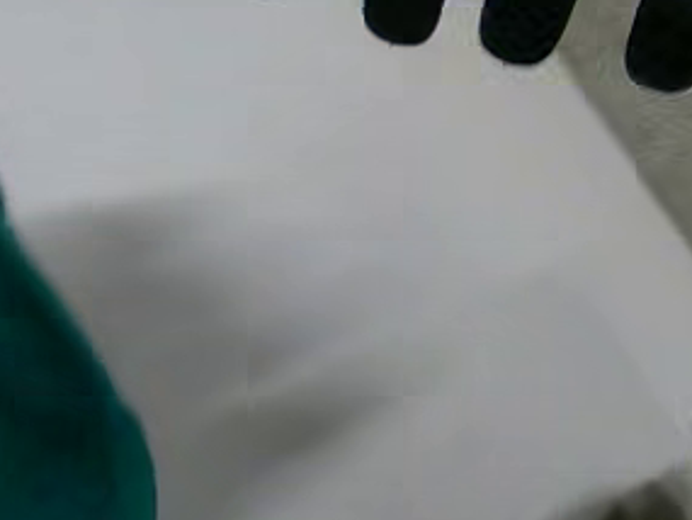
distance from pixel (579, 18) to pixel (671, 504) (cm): 33.4
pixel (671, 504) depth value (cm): 35.8
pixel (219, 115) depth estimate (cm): 30.5
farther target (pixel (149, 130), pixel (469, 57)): pixel (469, 57)
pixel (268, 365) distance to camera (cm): 25.7
